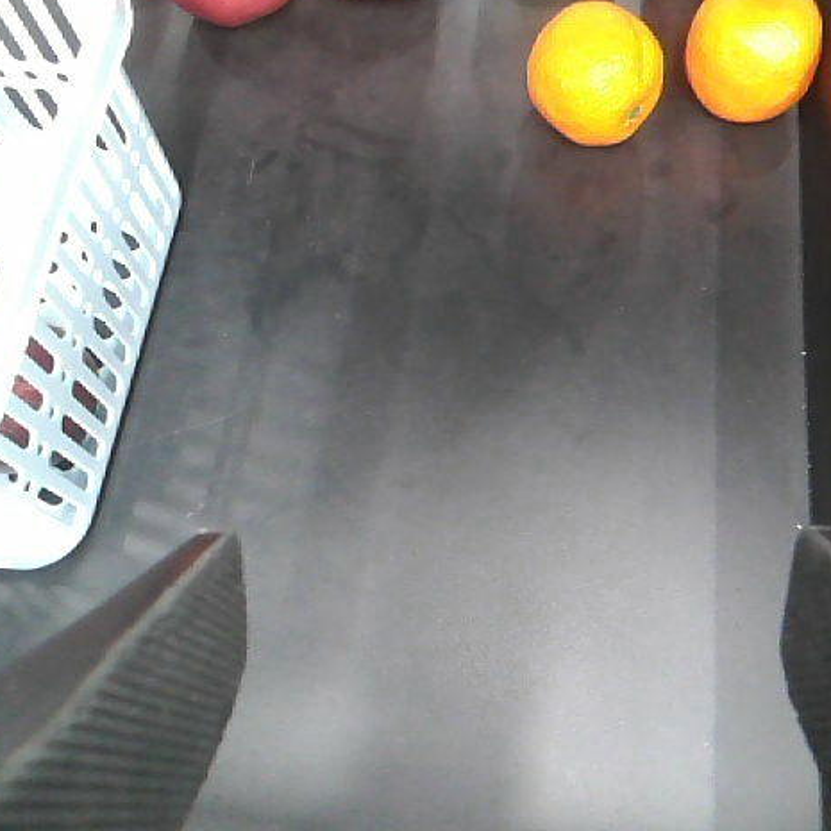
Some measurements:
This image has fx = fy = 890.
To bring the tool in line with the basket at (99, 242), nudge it left.
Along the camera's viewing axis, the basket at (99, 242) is 39.8 centimetres out.
